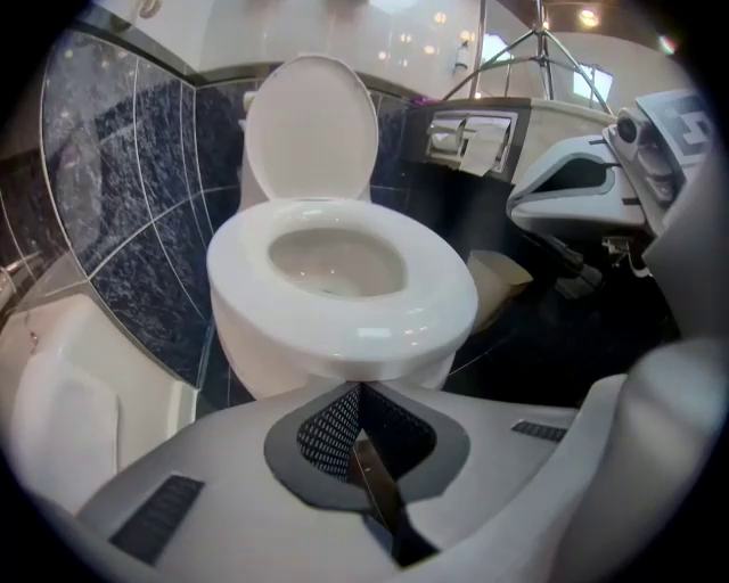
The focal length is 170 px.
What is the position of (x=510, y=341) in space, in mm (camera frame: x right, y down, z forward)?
(665, 225, 606)

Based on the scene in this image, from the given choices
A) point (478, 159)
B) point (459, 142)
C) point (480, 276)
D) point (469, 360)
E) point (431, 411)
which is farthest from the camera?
point (469, 360)

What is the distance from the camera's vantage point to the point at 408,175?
0.726 meters

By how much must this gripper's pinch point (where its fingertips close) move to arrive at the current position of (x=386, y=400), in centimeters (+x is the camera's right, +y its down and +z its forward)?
(0.5, 0.2, -3.3)

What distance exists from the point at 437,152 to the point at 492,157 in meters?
0.217

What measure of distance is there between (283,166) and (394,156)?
0.530 meters

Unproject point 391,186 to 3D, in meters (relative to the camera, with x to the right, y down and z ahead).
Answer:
(0.145, -0.498, 0.740)

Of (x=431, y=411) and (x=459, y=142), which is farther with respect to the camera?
(x=459, y=142)

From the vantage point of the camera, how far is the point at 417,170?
2.351ft

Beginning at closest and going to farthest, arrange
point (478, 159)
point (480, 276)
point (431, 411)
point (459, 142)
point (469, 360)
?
point (431, 411)
point (478, 159)
point (459, 142)
point (480, 276)
point (469, 360)

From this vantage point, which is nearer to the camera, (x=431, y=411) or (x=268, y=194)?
(x=431, y=411)

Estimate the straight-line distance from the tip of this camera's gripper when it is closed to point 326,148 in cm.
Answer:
52.1

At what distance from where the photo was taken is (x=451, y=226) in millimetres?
835

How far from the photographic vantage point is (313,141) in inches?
14.22

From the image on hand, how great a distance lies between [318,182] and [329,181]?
0.103ft

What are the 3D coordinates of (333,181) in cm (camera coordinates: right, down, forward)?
(-7.6, -30.1, 42.6)

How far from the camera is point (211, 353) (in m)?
0.480

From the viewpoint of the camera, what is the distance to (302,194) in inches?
16.28

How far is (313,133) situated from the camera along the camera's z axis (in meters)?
0.350

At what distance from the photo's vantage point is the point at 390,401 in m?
0.075

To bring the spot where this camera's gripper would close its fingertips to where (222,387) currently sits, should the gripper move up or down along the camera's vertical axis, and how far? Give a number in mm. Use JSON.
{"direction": "down", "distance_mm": 261}

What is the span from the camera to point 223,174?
0.477 metres

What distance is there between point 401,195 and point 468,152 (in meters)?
0.447

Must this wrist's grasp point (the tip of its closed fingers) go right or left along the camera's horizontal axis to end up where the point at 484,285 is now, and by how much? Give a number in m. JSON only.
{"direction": "right", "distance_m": 0.417}

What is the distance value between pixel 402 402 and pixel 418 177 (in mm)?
951

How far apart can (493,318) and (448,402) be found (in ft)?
2.563

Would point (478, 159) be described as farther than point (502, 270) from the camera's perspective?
No
